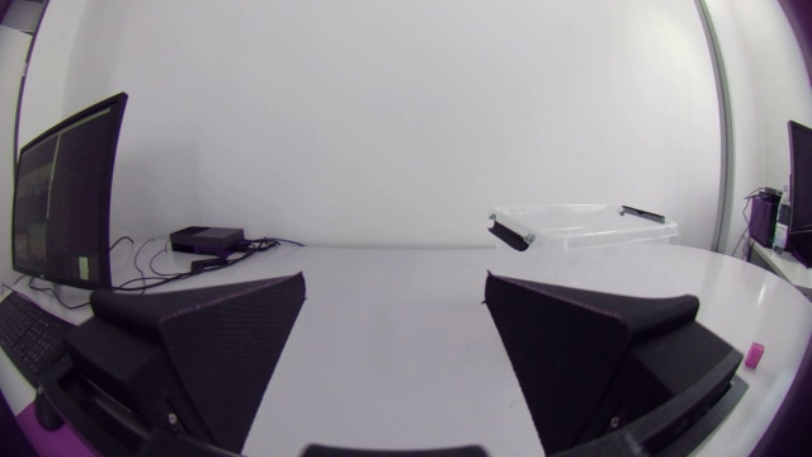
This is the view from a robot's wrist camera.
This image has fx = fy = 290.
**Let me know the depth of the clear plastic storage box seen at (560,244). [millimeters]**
255

